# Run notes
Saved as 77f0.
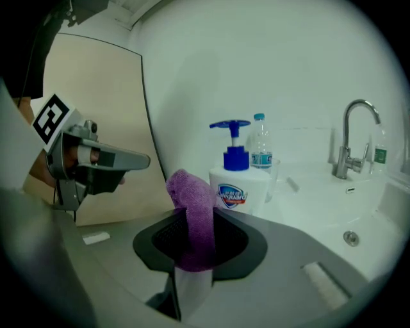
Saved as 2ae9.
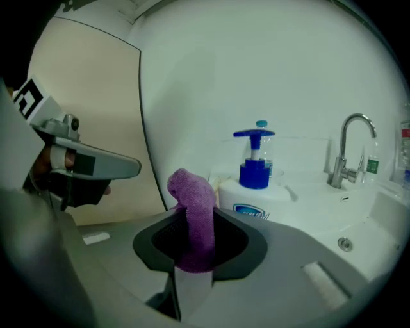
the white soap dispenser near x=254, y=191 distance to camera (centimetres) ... 8
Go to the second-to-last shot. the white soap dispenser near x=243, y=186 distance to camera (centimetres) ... 9
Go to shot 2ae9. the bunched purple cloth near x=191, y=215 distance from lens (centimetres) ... 8
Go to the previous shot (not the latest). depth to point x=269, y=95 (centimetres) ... 27
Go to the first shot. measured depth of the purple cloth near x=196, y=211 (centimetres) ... 8
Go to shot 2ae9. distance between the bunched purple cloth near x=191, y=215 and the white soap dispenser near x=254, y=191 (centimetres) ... 6
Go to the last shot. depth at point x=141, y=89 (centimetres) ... 46
